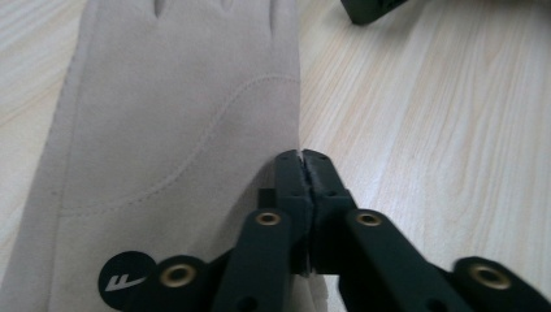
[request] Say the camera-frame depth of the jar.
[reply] I don't see the jar anywhere in the frame.
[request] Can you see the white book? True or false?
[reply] False.
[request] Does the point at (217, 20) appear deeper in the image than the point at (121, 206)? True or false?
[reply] True.
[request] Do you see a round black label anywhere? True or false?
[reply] True.
